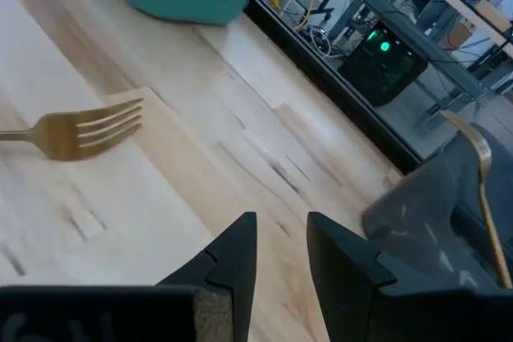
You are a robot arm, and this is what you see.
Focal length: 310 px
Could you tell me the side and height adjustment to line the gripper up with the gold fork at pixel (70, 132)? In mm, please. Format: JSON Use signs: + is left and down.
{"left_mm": 103, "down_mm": -20}
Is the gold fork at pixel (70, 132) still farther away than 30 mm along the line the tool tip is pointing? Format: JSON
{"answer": true}
